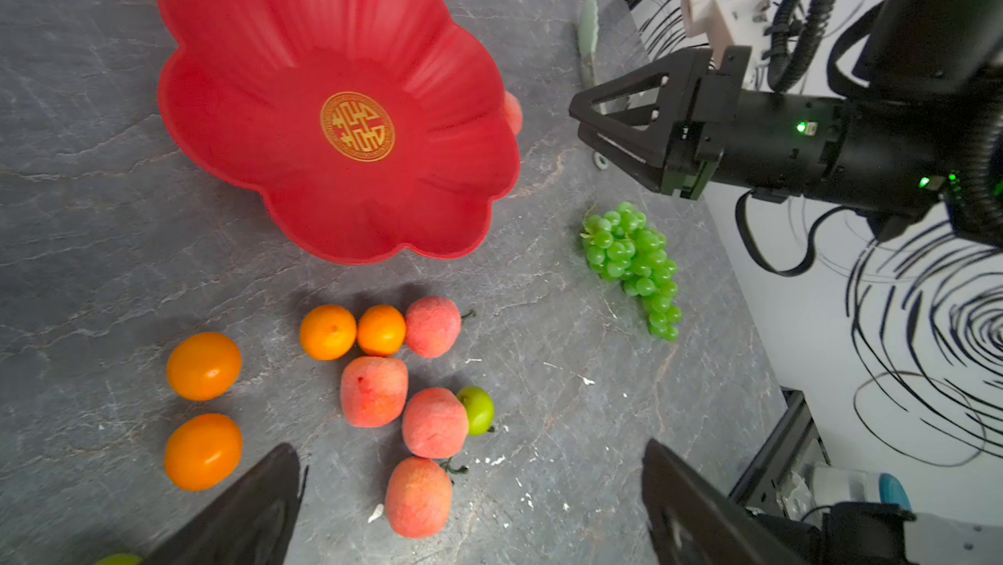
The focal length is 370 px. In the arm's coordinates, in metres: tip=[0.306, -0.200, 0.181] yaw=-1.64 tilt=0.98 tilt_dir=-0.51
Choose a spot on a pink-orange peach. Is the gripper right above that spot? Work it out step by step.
Pink-orange peach: at (375, 379)
Where the gripper would land: (322, 425)
Error right in the image ≈ 0.019 m
Error up in the image ≈ 0.024 m
Image right, in the arm's axes = (cos(yaw), sin(yaw)) = (cos(-1.64), sin(-1.64)) = (-0.069, -0.998)
Image up, in the arm's axes = (-sin(yaw), cos(yaw)) = (0.998, -0.069)
Move = error right × image right + error up × image up = 0.019 × (-0.069, -0.998) + 0.024 × (0.998, -0.069) = (0.023, -0.021) m
New position = tip + move = (0.306, -0.200) + (0.023, -0.021) = (0.329, -0.221) m
Distance to move = √(0.023² + (-0.021)²) = 0.031 m
Lined up (within 0.02 m)? 0.031 ≥ 0.02, so no
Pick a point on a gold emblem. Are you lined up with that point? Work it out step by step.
Gold emblem: at (357, 123)
Where the gripper would land: (322, 425)
Error right in the image ≈ -0.005 m (as if seen from straight overhead; perspective puts the point's pixel right of the landing spot)
Error up in the image ≈ 0.211 m
Image right, in the arm's axes = (cos(yaw), sin(yaw)) = (cos(-1.64), sin(-1.64)) = (-0.069, -0.998)
Image up, in the arm's axes = (-sin(yaw), cos(yaw)) = (0.998, -0.069)
Move = error right × image right + error up × image up = -0.005 × (-0.069, -0.998) + 0.211 × (0.998, -0.069) = (0.211, -0.010) m
New position = tip + move = (0.306, -0.200) + (0.211, -0.010) = (0.517, -0.210) m
Distance to move = √(0.211² + (-0.010)²) = 0.211 m
Lined up (within 0.02 m)? 0.211 ≥ 0.02, so no
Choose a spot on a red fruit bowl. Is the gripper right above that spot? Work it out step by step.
Red fruit bowl: at (331, 93)
Where the gripper would land: (322, 425)
Error right in the image ≈ -0.027 m (as if seen from straight overhead; perspective puts the point's pixel right of the landing spot)
Error up in the image ≈ 0.230 m
Image right, in the arm's axes = (cos(yaw), sin(yaw)) = (cos(-1.64), sin(-1.64)) = (-0.069, -0.998)
Image up, in the arm's axes = (-sin(yaw), cos(yaw)) = (0.998, -0.069)
Move = error right × image right + error up × image up = -0.027 × (-0.069, -0.998) + 0.230 × (0.998, -0.069) = (0.231, 0.011) m
New position = tip + move = (0.306, -0.200) + (0.231, 0.011) = (0.537, -0.189) m
Distance to move = √(0.231² + 0.011²) = 0.231 m
Lined up (within 0.02 m)? 0.231 ≥ 0.02, so no
